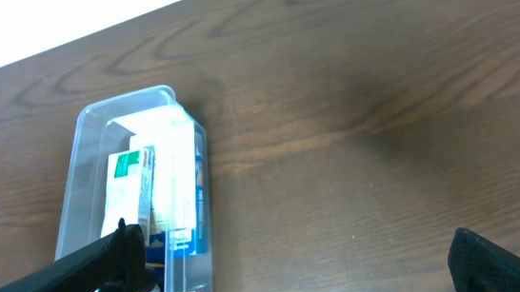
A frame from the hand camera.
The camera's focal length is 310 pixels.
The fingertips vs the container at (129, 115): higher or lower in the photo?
lower

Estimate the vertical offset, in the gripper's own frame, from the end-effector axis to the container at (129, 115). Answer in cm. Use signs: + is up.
-6.7

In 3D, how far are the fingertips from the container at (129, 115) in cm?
37.7

